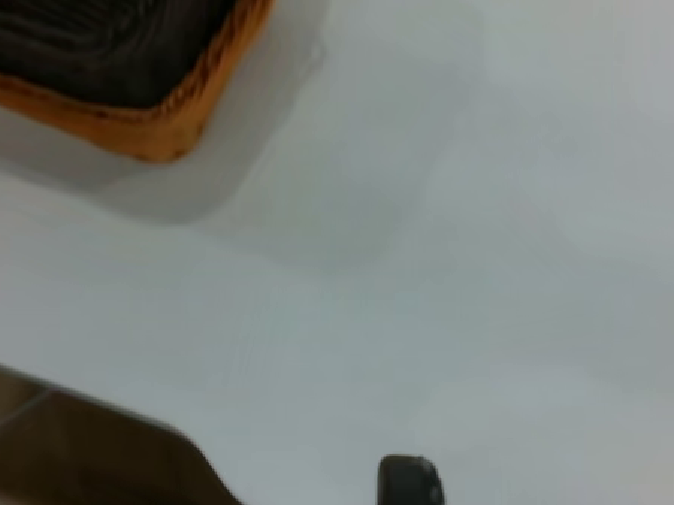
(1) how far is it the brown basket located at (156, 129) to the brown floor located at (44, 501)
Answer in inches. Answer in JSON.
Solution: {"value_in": 32.4}
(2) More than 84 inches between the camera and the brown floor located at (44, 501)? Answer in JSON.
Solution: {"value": false}
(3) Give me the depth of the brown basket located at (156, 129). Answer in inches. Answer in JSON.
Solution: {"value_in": 16.3}
